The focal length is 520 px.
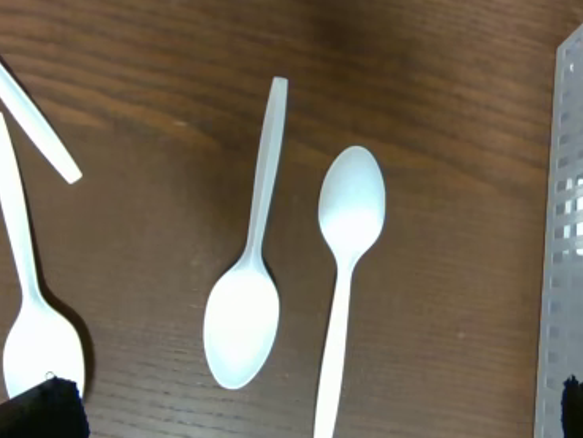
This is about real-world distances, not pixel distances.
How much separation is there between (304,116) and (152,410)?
0.583ft

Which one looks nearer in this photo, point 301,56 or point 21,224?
point 21,224

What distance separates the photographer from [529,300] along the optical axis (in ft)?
0.947

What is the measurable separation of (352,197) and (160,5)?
0.504 feet

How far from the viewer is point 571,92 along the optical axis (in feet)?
0.926

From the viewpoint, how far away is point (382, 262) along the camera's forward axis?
0.938 feet

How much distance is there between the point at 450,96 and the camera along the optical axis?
0.986ft

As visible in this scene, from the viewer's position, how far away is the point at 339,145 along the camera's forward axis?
29.2cm

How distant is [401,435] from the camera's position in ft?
0.902

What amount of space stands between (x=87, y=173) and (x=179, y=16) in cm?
10.2

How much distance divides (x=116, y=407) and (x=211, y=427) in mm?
50

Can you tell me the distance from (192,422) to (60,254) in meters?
0.112

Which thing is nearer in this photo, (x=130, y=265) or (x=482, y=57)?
(x=130, y=265)

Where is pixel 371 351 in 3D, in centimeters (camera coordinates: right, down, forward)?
(4.4, 7.3, 28.0)

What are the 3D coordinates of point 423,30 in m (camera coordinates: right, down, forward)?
(0.079, -0.112, 0.304)

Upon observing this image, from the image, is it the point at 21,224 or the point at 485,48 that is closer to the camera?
the point at 21,224

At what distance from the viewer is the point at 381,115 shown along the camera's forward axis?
296mm

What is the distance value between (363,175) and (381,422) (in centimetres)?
13.6

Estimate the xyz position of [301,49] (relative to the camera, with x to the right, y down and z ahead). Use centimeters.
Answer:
(0.6, -9.7, 29.8)

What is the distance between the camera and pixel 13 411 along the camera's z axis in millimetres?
80

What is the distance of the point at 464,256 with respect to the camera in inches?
11.40
